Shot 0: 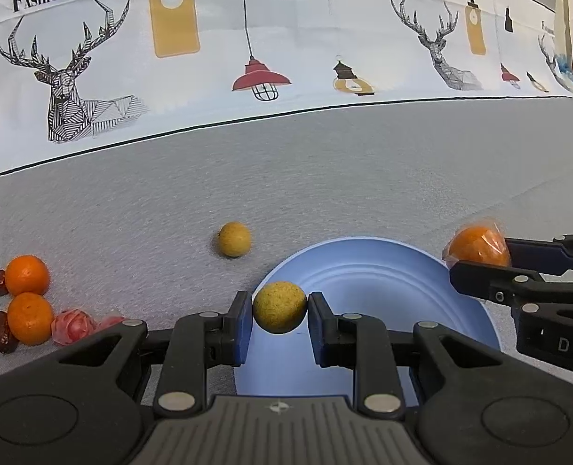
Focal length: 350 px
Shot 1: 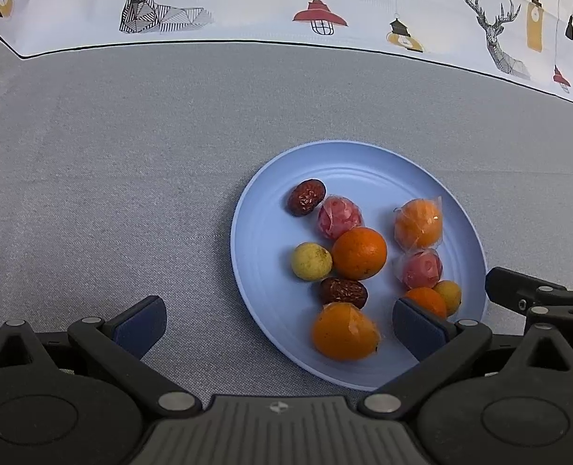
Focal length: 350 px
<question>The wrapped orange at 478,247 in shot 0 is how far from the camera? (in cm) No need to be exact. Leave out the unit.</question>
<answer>17</answer>
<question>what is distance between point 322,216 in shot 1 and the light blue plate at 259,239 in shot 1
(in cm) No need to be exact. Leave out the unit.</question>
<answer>5</answer>
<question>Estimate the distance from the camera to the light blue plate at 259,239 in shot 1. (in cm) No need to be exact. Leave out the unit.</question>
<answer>25</answer>
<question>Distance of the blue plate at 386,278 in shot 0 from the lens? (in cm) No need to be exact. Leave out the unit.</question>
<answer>28</answer>
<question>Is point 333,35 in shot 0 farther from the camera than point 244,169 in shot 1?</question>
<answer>Yes</answer>
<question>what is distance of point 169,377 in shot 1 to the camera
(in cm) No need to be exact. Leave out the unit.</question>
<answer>19</answer>
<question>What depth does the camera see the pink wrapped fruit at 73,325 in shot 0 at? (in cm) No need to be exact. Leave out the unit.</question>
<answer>19</answer>
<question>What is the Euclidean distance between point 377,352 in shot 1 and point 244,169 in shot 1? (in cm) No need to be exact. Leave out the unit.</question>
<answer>18</answer>
